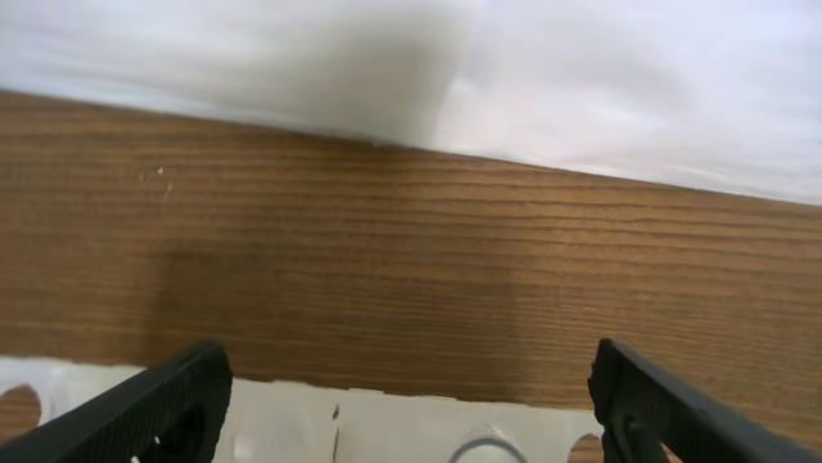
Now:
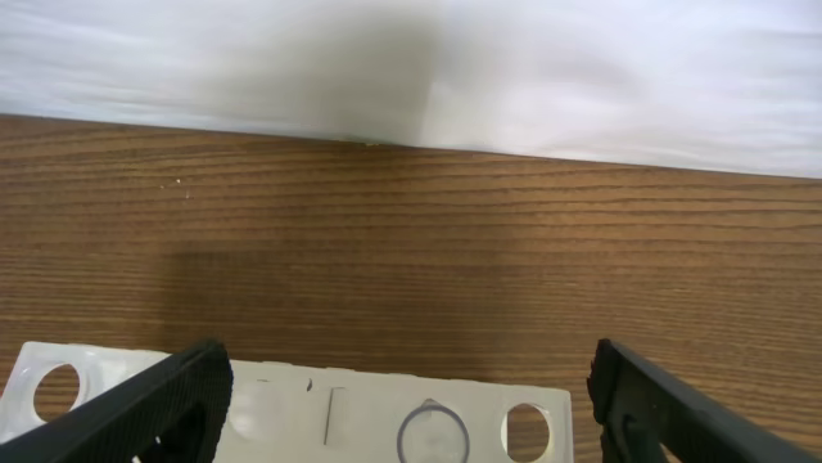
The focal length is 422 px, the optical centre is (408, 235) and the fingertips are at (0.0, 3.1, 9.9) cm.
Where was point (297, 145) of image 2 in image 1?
[297, 140]
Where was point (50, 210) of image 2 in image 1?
[8, 196]
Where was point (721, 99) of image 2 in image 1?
[762, 117]
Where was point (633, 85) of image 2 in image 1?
[670, 95]
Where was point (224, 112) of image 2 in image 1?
[216, 99]
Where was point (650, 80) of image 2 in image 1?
[685, 90]
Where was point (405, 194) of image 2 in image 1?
[413, 201]
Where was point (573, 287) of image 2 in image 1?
[591, 312]
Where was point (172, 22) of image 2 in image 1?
out of view
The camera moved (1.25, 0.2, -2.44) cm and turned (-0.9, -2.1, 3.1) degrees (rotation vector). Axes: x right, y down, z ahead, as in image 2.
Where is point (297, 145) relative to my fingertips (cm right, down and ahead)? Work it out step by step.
Same point in image 1: (297, 140)
Lens distortion: small
Corrected for the turn = (297, 140) rotated by (0.9, 2.1, -3.1) degrees = (308, 140)
Parallax in x = 308 - 297 = 11 px
Pixels from centre = 308 - 408 = -100 px
Depth = (focal length * move right - pixels from centre * move ahead) / parallax = (422 * 1.25 - (-100) * (-2.44)) / 11 = (527.5 - 244) / 11 = 283.5 / 11 = 25.8 cm
Right of the camera = (x - centre x) * depth / focal length = (297 - 408) * 25.8 / 422 = -6.8 cm
Down from the camera = (y - centre y) * depth / focal length = (145 - 235) * 25.8 / 422 = -5.5 cm
From the fingertips = (right, down, depth) - fingertips = (-6.8, -5.5, 25.8) - (0.0, 3.1, 9.9) = (-6.8, -8.6, 15.9) cm
Would the fingertips close on that exact spot? no
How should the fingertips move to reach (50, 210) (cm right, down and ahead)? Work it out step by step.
Same point in image 1: (8, 196)
Lens distortion: small, but the shift is too small to rely on once the turn is undone
Estimated depth: about 24.4 cm
Right of the camera: about -21.0 cm
Down from the camera: about -1.5 cm
From the fingertips = (right, down, depth) - fingertips = (-21.0, -1.5, 24.4) - (0.0, 3.1, 9.9) = (-21.0, -4.6, 14.5) cm
Would the fingertips close on that exact spot? no
